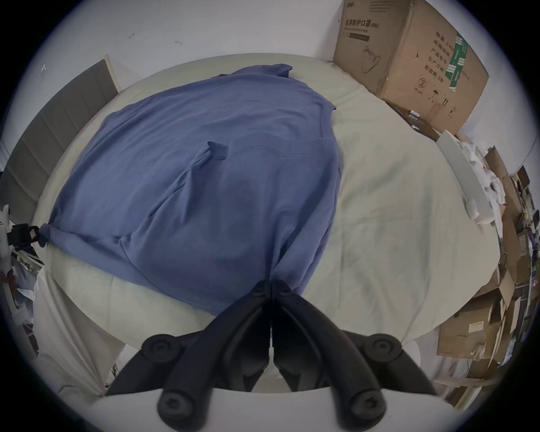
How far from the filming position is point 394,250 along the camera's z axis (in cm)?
13.4

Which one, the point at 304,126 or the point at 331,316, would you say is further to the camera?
the point at 304,126

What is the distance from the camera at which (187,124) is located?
21.1 cm

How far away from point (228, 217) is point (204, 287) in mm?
63

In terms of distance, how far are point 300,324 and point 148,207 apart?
0.179 meters

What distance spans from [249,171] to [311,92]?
0.267 metres

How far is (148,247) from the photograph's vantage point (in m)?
0.120

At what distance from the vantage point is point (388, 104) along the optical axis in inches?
13.14

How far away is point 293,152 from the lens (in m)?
0.177

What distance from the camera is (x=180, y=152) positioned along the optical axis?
0.176m

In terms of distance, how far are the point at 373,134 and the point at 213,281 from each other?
0.323 m

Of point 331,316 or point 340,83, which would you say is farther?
point 340,83

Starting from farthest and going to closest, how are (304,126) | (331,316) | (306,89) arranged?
(306,89)
(304,126)
(331,316)

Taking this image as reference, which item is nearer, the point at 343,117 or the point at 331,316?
the point at 331,316

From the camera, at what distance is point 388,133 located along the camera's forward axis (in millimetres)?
232

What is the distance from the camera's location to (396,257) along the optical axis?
0.427ft

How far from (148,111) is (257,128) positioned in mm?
316

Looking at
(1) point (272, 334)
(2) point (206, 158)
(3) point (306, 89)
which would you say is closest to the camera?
(1) point (272, 334)

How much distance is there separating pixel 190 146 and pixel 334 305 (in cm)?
24.2

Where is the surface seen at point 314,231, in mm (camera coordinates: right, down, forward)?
(38, 13, 134)

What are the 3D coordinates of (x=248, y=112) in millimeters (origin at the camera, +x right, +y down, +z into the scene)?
(-35, -169, 223)

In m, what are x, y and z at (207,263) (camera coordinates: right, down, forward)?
(-0.051, 0.039, 0.121)

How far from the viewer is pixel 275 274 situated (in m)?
0.114
